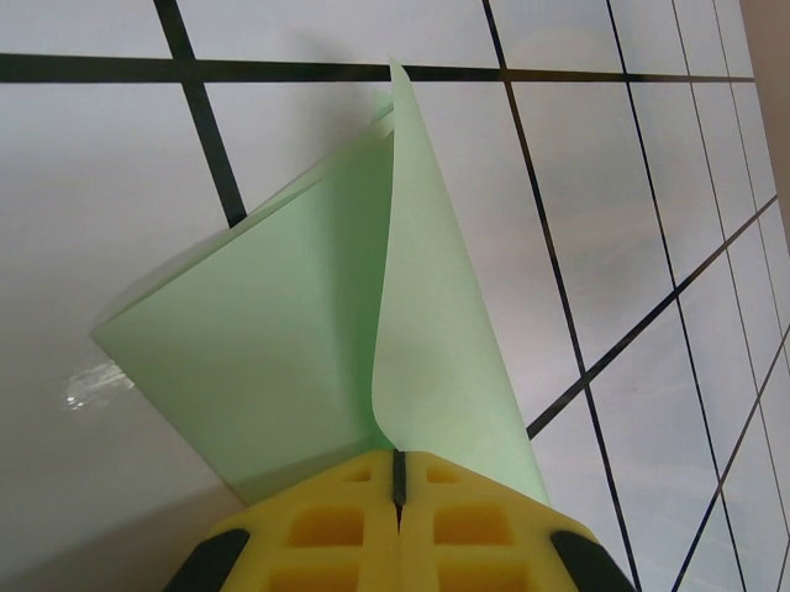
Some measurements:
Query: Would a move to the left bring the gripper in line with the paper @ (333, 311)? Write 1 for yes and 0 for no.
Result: 1
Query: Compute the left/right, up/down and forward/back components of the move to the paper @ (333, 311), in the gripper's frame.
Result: 1.3 cm to the left / 2.7 cm up / 1.6 cm forward
